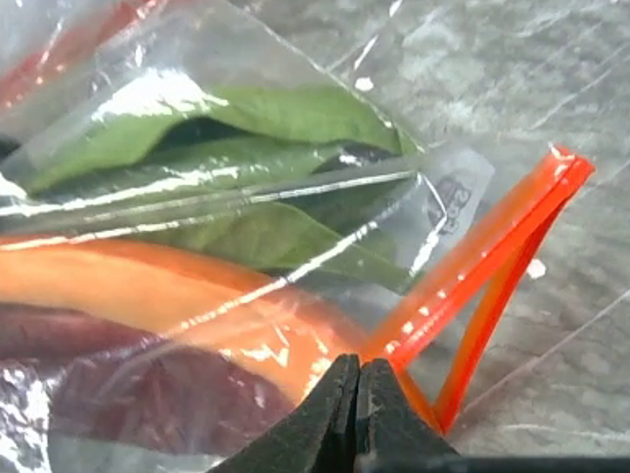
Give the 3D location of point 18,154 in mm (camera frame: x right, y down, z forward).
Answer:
(-114, -31, 266)

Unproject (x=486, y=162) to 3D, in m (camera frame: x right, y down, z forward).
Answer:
(0.060, -0.026, 0.223)

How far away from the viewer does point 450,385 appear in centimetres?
21.6

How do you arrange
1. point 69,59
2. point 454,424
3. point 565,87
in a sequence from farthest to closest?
point 69,59, point 565,87, point 454,424

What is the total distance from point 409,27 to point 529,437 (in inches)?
6.99

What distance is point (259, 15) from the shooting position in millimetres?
323

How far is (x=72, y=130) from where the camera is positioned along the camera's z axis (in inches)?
10.35

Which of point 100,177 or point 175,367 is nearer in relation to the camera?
point 175,367

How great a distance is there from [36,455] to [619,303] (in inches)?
8.53

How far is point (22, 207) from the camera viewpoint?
0.836 ft

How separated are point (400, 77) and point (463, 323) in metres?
0.112

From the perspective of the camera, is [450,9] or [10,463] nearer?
[10,463]

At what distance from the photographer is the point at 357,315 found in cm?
20.9

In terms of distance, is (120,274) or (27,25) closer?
(120,274)

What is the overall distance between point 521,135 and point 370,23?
9.1 centimetres

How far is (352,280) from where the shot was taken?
21.9 cm

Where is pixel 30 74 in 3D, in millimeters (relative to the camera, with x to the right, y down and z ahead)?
(-133, -76, 326)

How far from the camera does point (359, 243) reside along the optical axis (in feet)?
0.729

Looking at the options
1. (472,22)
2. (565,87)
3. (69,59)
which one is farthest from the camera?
(69,59)

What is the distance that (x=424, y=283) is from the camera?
0.633 feet

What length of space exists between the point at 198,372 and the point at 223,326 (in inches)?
0.76

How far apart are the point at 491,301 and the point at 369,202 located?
0.055 metres

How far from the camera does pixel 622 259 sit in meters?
0.212
